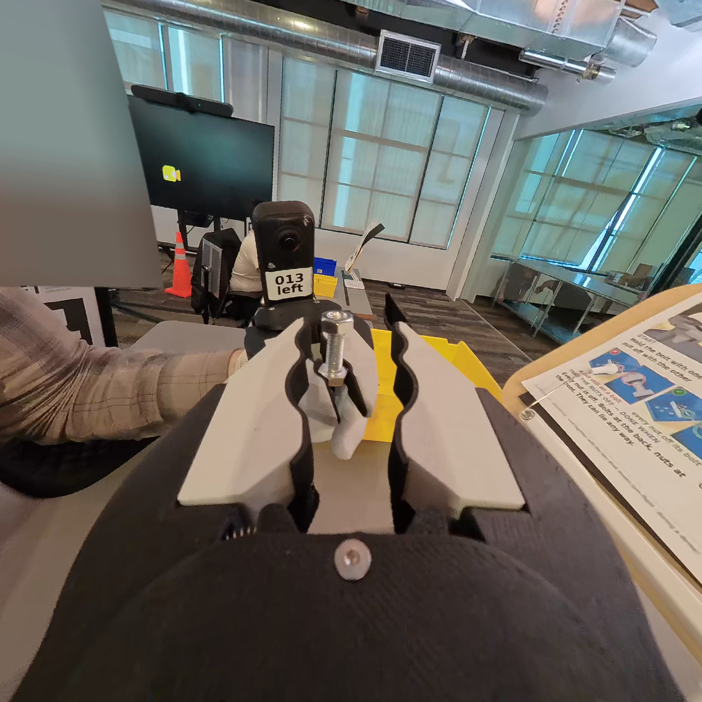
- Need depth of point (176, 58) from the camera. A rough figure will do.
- 13 feet.
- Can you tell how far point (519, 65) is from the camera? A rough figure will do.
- 13 feet.
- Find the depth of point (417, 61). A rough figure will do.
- 11 feet.
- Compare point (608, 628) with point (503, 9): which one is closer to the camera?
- Point (608, 628).
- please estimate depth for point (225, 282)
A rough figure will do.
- 7 feet.
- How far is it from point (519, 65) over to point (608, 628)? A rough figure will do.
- 19 feet.
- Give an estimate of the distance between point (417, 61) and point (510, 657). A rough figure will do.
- 16 feet.
